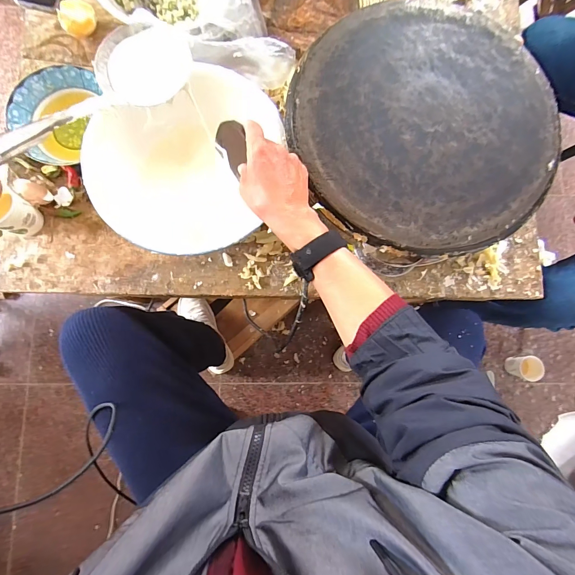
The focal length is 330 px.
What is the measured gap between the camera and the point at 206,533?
259 millimetres

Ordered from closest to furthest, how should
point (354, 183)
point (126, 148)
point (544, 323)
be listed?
point (354, 183), point (126, 148), point (544, 323)

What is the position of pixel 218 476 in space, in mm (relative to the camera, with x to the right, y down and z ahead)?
(-60, 165, 286)

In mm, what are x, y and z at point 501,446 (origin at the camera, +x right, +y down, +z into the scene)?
(138, 103, 212)

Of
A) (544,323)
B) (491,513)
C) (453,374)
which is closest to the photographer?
(491,513)

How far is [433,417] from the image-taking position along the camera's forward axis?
9.52 inches

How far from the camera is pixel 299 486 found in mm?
291

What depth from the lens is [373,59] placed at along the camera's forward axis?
45.6 cm

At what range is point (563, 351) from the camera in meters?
1.049

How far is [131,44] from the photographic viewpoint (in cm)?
40.7

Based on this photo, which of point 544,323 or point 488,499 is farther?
point 544,323

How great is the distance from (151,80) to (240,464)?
1.427 feet

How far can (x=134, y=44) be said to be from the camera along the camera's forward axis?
406 mm

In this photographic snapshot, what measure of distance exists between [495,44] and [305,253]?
1.426ft

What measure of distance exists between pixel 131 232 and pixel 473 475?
0.470 metres

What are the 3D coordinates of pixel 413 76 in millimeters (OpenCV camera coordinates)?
(172, -288, 453)

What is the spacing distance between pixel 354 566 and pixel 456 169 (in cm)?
44.1

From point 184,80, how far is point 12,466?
3.773 ft

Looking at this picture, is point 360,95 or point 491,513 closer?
point 491,513

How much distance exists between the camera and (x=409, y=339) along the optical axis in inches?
11.64

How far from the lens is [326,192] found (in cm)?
43.9

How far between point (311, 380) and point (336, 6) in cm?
88.0
